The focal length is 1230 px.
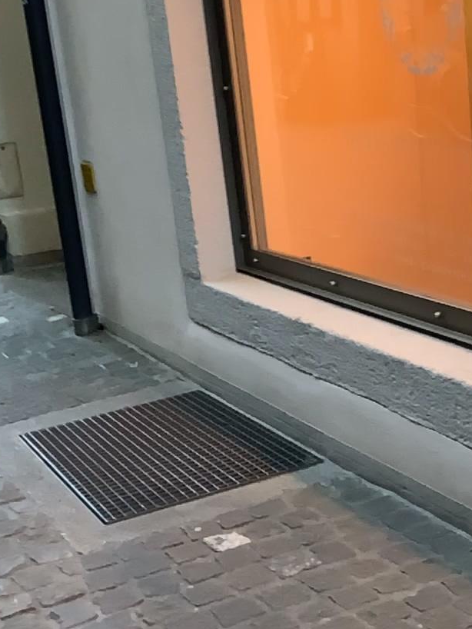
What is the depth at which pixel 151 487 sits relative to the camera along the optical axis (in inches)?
132

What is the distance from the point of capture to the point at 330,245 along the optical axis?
4.11 m

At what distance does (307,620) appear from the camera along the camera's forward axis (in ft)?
8.21

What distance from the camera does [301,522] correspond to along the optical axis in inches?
118

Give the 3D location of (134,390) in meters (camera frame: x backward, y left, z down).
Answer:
(-4.30, 0.36, 0.27)

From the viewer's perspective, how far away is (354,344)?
313 centimetres

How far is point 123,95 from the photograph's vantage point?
4.33m

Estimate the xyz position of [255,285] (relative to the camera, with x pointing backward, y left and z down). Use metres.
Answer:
(-3.65, -0.06, -0.08)

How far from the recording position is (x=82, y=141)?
4.77 meters

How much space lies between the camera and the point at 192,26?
3878mm

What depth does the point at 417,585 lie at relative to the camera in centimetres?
259
